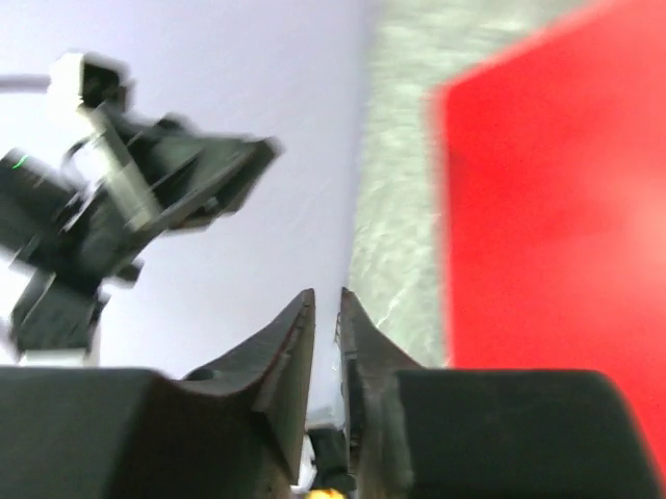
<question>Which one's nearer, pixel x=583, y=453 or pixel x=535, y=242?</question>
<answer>pixel x=583, y=453</answer>
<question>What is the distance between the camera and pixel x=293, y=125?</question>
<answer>65.2 cm</answer>
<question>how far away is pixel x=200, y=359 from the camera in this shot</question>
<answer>81.1 cm</answer>
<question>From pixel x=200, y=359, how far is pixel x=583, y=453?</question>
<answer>86.2 cm</answer>
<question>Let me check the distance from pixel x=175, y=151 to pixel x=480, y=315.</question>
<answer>25.1 cm</answer>
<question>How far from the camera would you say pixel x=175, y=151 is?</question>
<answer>28.6 cm</answer>
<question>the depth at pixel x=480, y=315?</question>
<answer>30.5 cm</answer>
